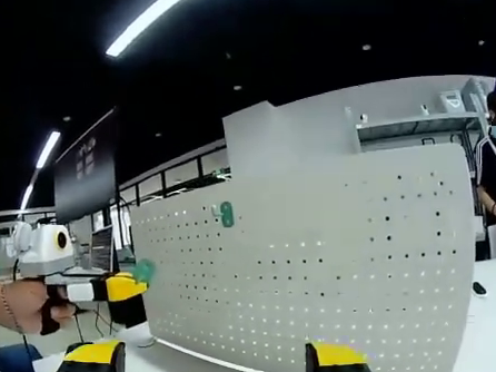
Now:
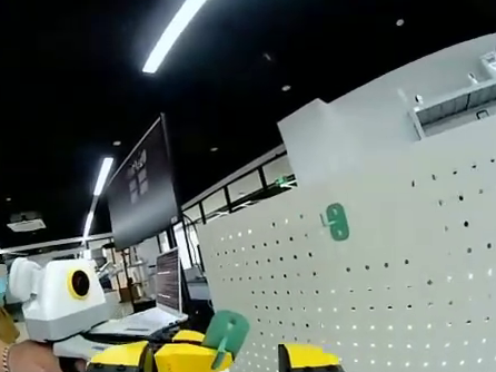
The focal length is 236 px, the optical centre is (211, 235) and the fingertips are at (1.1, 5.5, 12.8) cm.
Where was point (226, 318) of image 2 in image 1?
[143, 263]
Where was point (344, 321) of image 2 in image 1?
[256, 301]
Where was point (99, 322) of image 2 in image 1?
[69, 267]
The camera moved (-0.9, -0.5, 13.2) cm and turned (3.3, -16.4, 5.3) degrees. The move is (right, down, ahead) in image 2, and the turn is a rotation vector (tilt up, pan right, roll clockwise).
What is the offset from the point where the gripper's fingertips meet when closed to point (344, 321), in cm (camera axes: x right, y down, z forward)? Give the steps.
Match in image 1: (256, 301)
Lens distortion: too large to triangulate
Depth: about 25.4 cm
Right of the camera: about 17.1 cm
Down from the camera: about 11.1 cm
From the fingertips = (right, down, depth) - fingertips = (17.1, 11.1, 25.4) - (1.1, 5.5, 12.8) = (16.0, 5.6, 12.6) cm
If I closed now, would that point be between the fingertips? no
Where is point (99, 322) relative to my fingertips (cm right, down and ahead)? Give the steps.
Match in image 1: (69, 267)
Lens distortion: too large to triangulate
Depth: about 18.4 cm
Right of the camera: about -10.0 cm
Down from the camera: about 7.8 cm
From the fingertips = (right, down, depth) - fingertips = (-10.0, 7.8, 18.4) - (1.1, 5.5, 12.8) = (-11.1, 2.3, 5.6) cm
If I closed now, would that point be between the fingertips? no
